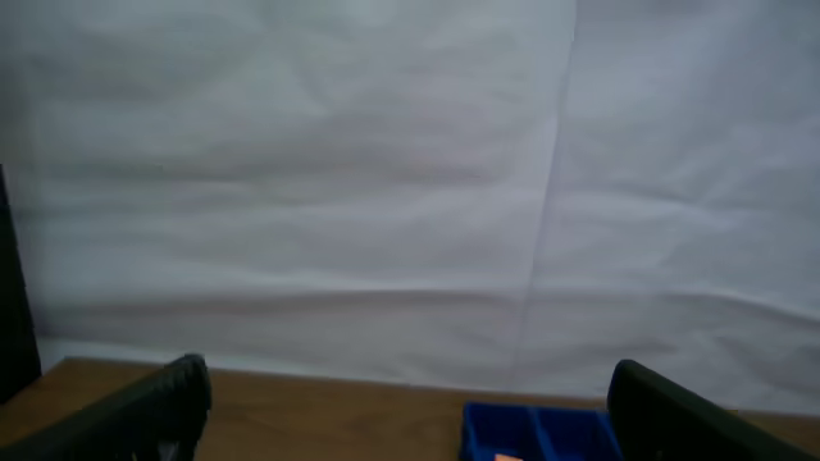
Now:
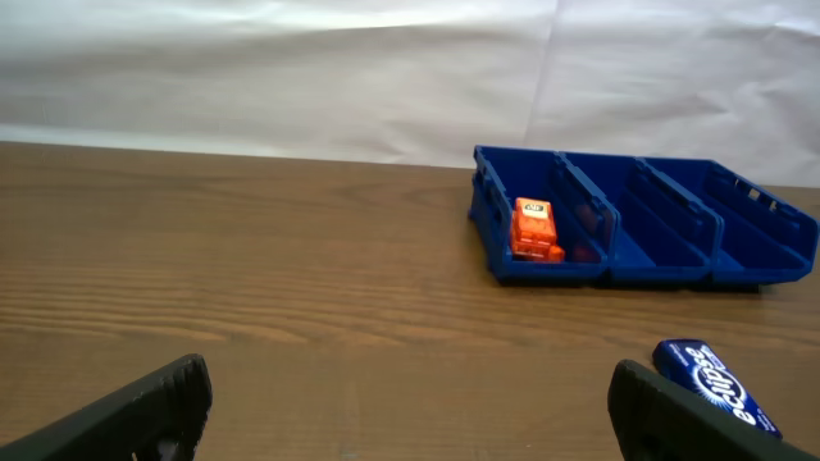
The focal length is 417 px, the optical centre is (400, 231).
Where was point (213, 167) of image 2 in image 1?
[251, 389]
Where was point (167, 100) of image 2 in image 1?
[221, 332]
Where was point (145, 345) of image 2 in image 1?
out of view
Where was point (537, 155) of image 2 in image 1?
[515, 410]
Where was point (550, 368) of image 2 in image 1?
out of view
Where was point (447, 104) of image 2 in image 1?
[445, 342]
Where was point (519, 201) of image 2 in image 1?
[497, 457]
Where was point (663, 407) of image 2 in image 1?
on the gripper
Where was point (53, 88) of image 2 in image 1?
[136, 321]
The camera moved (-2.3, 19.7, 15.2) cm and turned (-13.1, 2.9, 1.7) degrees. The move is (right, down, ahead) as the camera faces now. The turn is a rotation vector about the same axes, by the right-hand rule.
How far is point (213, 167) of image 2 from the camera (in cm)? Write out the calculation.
Match in image 1: (251, 389)
Lens distortion: small
Without the rotation = (251, 389) rotated by (13.1, -2.9, -1.7) degrees = (239, 293)
Parallax in y = 293 - 167 = 126 px
Pixels from centre = 293 - 231 = 62 px
Depth = (focal length * move down - pixels from centre * move ahead) / parallax = (417 * 19.7 - 62 * 15.2) / 126 = (8214.9 - 942.4) / 126 = 7272.5 / 126 = 57.7 cm
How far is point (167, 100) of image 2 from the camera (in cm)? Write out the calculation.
Match in image 1: (221, 332)
Lens distortion: small
Without the rotation = (221, 332) rotated by (13.1, -2.9, -1.7) degrees = (203, 241)
Parallax in y = 241 - 100 = 141 px
Pixels from centre = 241 - 231 = 10 px
Depth = (focal length * move down - pixels from centre * move ahead) / parallax = (417 * 19.7 - 10 * 15.2) / 141 = (8214.9 - 152) / 141 = 8062.9 / 141 = 57.2 cm
